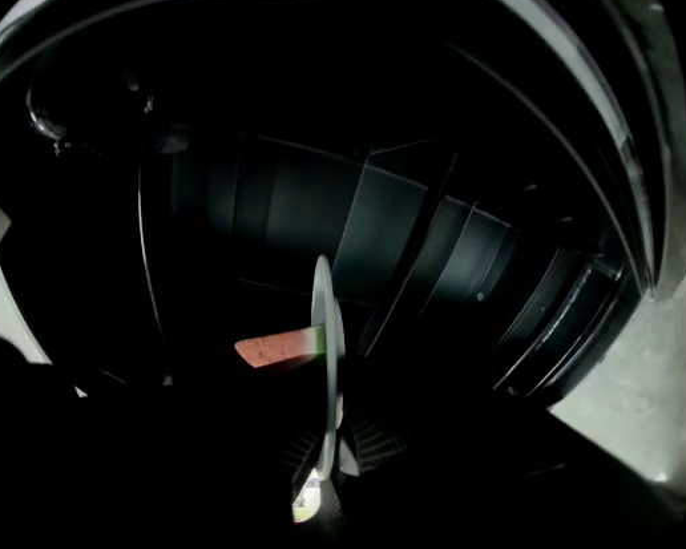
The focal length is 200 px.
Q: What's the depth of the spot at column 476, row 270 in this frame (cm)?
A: approximately 42 cm
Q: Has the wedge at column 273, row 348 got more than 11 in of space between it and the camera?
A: no
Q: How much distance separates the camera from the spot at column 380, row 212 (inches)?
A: approximately 13 in
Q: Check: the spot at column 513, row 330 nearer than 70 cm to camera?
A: yes
